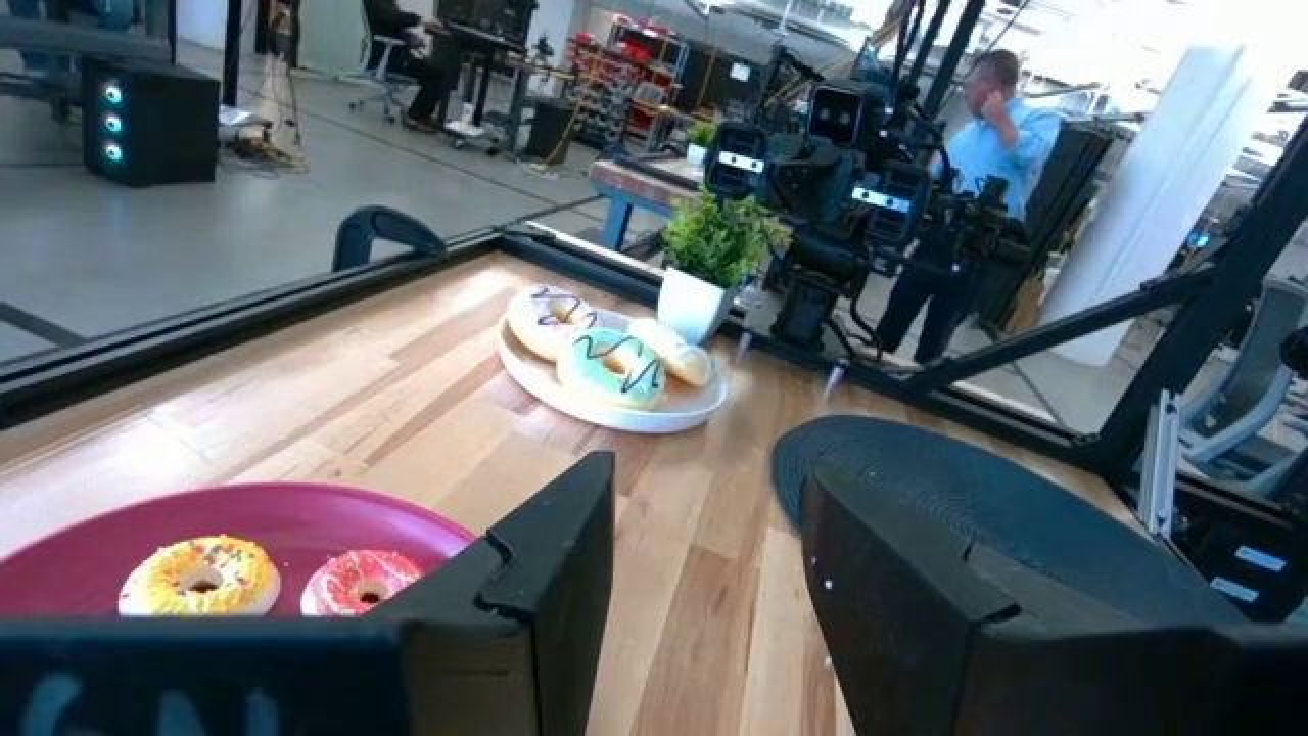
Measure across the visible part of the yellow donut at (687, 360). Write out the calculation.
Actual span ≈ 8.1 cm
Edges: (630, 326), (711, 376)
Span in pixels = √((711 - 630)² + (376 - 326)²) = 95 px
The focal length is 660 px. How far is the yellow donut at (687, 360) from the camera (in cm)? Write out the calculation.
Distance = focal length · actual span / span in pixels = 660 · 8.1 / 95 = 56.3 cm
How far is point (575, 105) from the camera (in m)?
4.67
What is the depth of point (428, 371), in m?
0.48
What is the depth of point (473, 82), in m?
4.82
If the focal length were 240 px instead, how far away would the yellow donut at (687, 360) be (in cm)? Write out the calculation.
Distance = focal length · actual span / span in pixels = 240 · 8.1 / 95 = 20.5 cm
